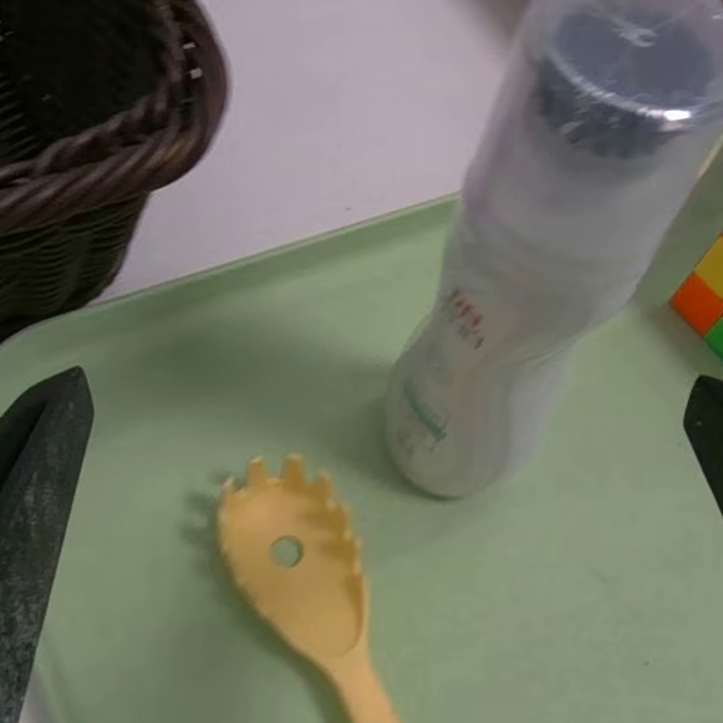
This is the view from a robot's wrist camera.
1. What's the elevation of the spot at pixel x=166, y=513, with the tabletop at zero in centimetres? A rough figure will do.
0 cm
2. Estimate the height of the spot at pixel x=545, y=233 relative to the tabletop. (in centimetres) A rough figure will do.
12 cm
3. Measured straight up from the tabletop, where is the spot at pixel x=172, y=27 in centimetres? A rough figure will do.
10 cm
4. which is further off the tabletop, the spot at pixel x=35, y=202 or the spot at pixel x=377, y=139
the spot at pixel x=35, y=202
